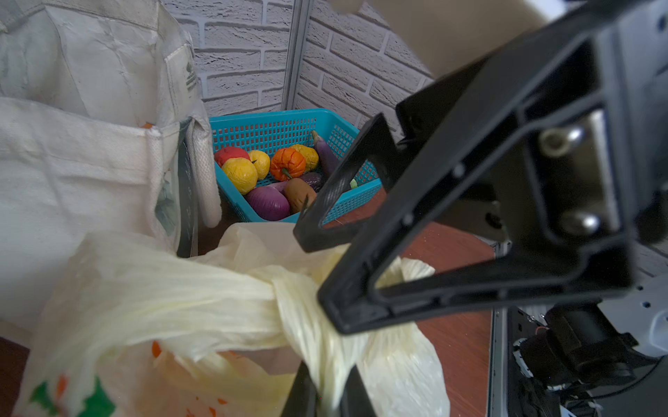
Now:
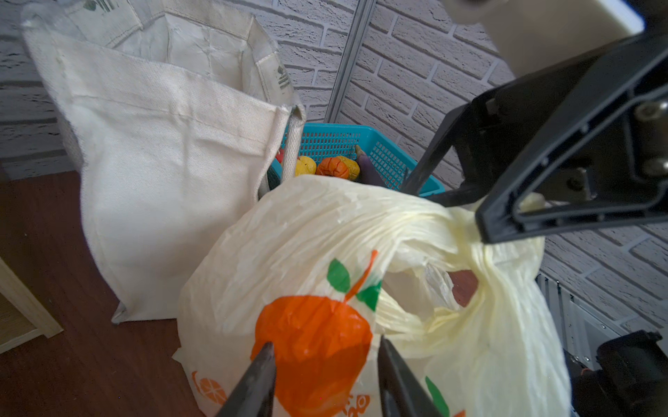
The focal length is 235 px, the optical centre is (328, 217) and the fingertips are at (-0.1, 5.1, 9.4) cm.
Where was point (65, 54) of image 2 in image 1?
out of view
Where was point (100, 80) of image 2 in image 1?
out of view
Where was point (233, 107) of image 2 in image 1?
[90, 136]
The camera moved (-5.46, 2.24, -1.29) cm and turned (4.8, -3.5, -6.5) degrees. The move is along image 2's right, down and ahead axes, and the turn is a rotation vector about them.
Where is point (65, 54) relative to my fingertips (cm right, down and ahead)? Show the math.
In image 1: out of view, so can't triangulate
Estimated depth ≈ 11.8 cm
Right of the camera ≈ -13.2 cm
Down from the camera ≈ -7.7 cm
Offset = (right, down, depth) - fingertips = (-13.2, -7.7, 11.8) - (-0.1, 5.1, 9.4) = (-13.1, -12.8, 2.4) cm
Between the fingers? no
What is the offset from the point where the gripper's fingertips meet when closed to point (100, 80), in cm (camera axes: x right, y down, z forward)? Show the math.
In image 1: out of view, so can't triangulate
Estimated depth ≈ 12.9 cm
Right of the camera ≈ -12.5 cm
Down from the camera ≈ -7.1 cm
Offset = (right, down, depth) - fingertips = (-12.5, -7.1, 12.9) - (-0.1, 5.1, 9.4) = (-12.4, -12.2, 3.5) cm
Between the fingers? no
